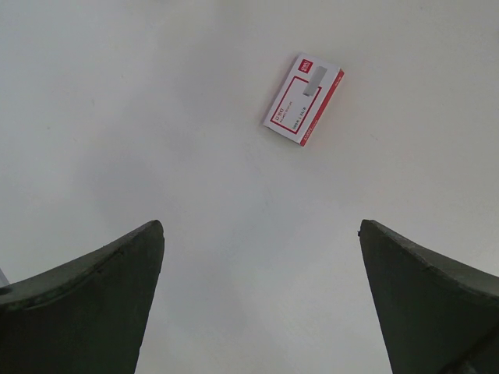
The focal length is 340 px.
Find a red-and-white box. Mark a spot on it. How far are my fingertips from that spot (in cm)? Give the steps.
Where the fingertips would meet: at (261, 229), depth ≈ 14.9 cm
Red-and-white box: at (313, 81), depth ≈ 27.8 cm
Ahead = object depth − fingertip depth = 27.8 − 14.9 = 12.9 cm
Right of the fingertips ≈ 4.1 cm
Down from the fingertips ≈ -10.7 cm
Straight-line distance = √(ahead² + right² + down²) = √(12.9² + 4.1² + (-10.7)²) = 17.3 cm
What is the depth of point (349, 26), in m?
0.275
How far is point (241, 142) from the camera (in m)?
0.302
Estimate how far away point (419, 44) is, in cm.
25.6
